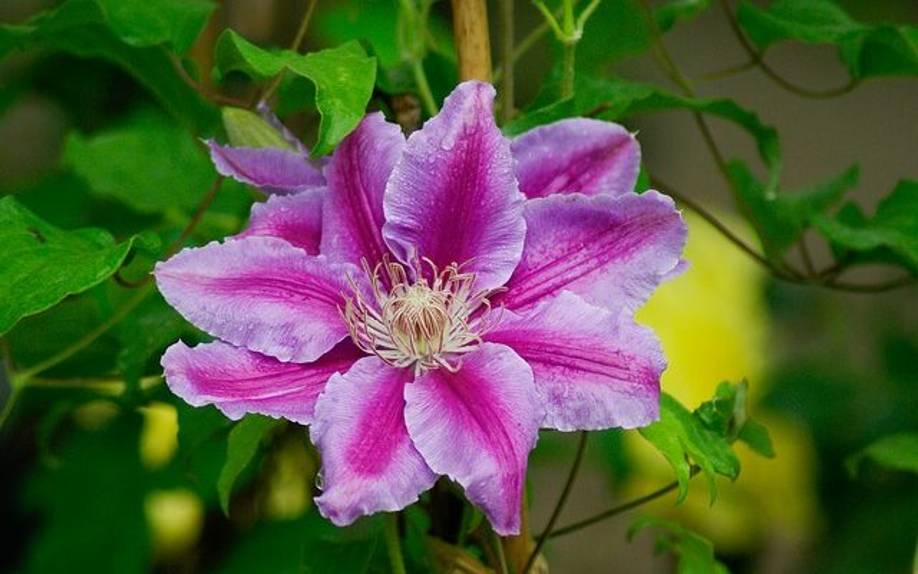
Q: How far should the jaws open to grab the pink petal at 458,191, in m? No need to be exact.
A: Approximately 0.04 m.
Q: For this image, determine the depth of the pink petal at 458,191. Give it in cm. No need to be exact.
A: Its depth is about 57 cm.
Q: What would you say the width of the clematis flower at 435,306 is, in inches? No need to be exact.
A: It's about 6 in across.
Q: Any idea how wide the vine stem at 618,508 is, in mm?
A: 2 mm or so.
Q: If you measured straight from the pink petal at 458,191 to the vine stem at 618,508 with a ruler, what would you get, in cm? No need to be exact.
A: 13 cm or so.
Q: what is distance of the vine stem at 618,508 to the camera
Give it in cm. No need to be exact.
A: The vine stem at 618,508 sits about 65 cm away.
